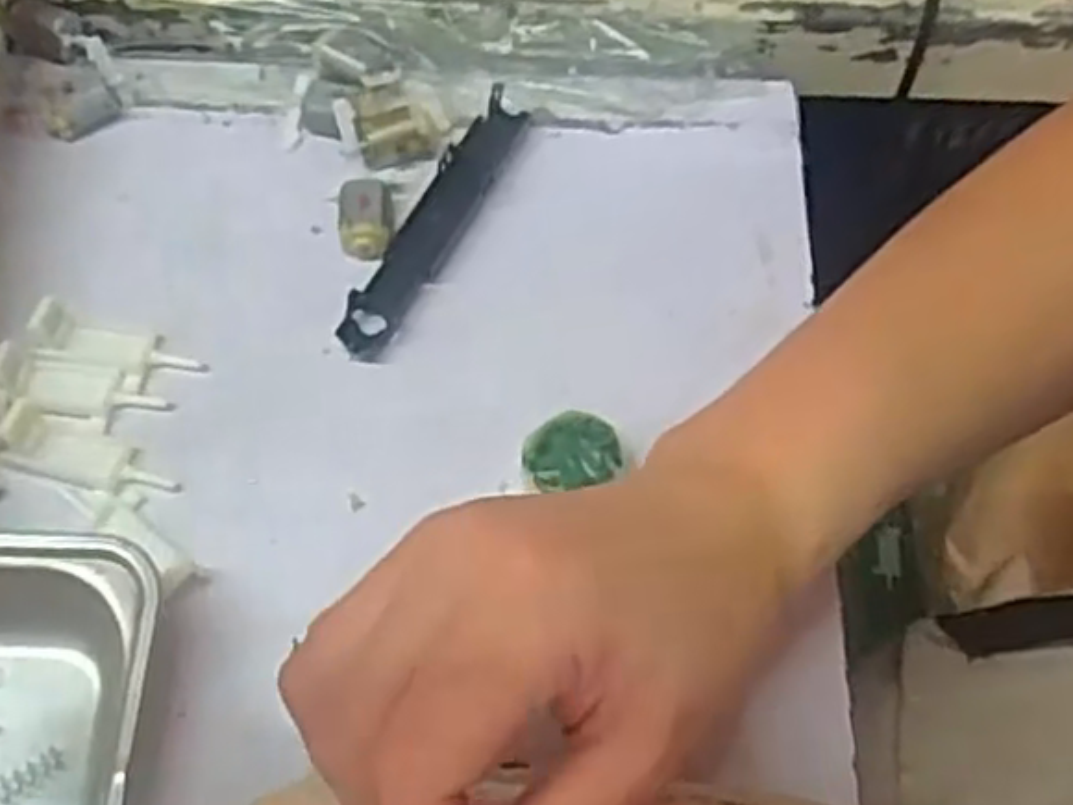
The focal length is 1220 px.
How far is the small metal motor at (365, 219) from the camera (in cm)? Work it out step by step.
Edge pixels: (366, 175), (365, 263)
True size ≈ 3.3 cm
Size in pixels = √((366 − 365)² + (263 − 175)²) = 88 px
Distance from the camera = focal length × true size ÷ size in pixels = 1220 × 3.3 ÷ 88 = 45.8 cm
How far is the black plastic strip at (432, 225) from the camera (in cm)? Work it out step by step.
Edge pixels: (511, 109), (348, 356)
True size ≈ 11.0 cm
Size in pixels = √((511 − 348)² + (356 − 109)²) = 296 px
Distance from the camera = focal length × true size ÷ size in pixels = 1220 × 11.0 ÷ 296 = 45.3 cm
